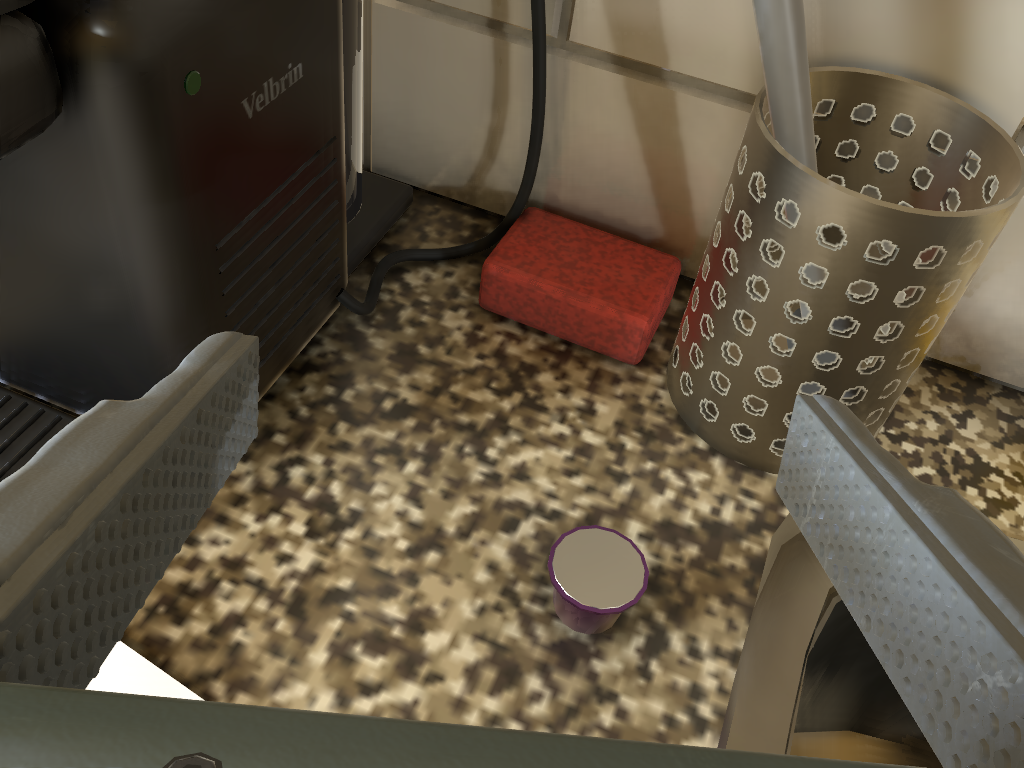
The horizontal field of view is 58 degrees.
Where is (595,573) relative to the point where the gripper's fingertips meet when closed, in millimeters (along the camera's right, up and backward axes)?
(26, -59, -113)

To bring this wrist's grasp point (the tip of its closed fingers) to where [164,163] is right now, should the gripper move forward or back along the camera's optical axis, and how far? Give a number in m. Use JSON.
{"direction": "forward", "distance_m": 0.060}

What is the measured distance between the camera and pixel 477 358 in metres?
0.428

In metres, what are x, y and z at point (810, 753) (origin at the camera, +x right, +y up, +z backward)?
(0.151, -0.187, -0.465)

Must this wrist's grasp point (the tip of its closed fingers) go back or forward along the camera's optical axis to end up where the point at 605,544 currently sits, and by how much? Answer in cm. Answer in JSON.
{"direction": "forward", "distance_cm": 12.2}

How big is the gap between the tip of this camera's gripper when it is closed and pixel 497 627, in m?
0.149

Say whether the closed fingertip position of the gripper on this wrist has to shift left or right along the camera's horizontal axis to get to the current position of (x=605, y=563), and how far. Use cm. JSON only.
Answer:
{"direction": "right", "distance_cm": 3.0}

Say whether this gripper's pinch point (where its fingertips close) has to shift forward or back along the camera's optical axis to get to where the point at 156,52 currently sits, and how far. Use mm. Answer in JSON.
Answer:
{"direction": "forward", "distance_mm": 40}

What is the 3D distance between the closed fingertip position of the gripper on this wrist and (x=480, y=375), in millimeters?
213

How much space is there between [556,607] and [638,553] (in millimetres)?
36

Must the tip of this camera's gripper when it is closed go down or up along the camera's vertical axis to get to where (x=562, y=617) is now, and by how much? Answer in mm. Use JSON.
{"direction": "down", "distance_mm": 77}

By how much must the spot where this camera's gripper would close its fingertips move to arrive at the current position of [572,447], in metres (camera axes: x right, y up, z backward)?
(0.023, -0.021, -0.188)

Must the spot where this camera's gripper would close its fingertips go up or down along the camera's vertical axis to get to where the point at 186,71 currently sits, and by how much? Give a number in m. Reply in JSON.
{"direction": "up", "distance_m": 0.095}

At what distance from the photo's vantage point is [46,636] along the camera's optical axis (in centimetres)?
11.0

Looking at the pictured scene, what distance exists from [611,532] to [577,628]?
0.036 m

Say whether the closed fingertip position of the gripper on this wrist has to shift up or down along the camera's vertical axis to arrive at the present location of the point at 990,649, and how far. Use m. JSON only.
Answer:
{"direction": "down", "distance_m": 0.028}

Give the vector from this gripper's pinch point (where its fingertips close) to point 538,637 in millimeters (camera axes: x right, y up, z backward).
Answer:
(7, -85, -124)

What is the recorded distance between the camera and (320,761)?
0.232ft

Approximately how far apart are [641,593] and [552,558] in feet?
0.108

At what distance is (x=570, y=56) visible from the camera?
1.396 ft
